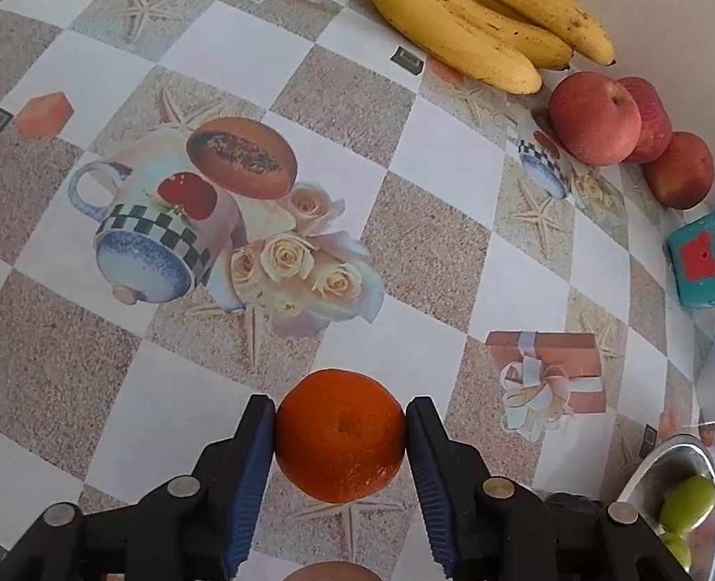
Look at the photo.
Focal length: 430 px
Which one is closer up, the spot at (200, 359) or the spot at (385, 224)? The spot at (200, 359)
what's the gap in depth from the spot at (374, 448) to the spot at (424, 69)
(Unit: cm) 13.4 centimeters
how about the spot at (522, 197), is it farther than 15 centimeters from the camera Yes
